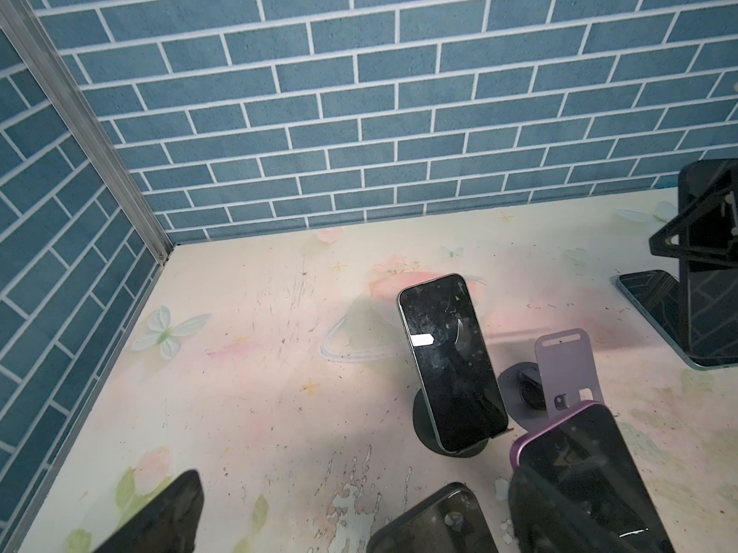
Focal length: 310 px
Prompt: In a re-render with exponential distance fog, which would show stronger contrast, the purple-edged phone @ (575,509) or the purple-cased phone @ (581,406)?
Response: The purple-edged phone

Prompt: Which way should the purple-cased phone @ (581,406) slide to get farther from the centre of the photo, right or left?
Response: Right

Prompt: If the dark phone @ (461,390) and the purple-cased phone @ (581,406) were packed in a box in reverse order from how the photo shows them, which side would the purple-cased phone @ (581,406) be on, right or left?
Response: Left

Prompt: Subtracting the camera distance of the purple-edged phone @ (575,509) from that of the dark phone @ (461,390), is the result positive or negative?
Response: Positive

